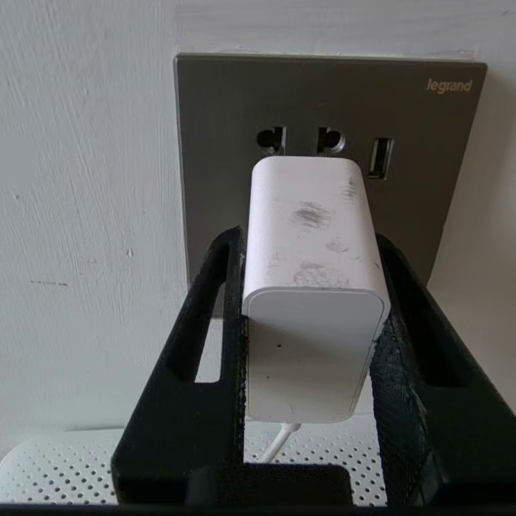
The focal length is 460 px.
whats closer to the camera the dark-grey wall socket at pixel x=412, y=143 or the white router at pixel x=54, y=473 the dark-grey wall socket
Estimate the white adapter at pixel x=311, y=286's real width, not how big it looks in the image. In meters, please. 0.030 meters
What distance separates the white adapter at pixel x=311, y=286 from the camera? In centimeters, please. 9.3 centimeters
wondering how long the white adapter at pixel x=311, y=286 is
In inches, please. 2.8 inches
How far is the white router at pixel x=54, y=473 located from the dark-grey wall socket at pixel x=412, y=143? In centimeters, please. 19.1 centimeters
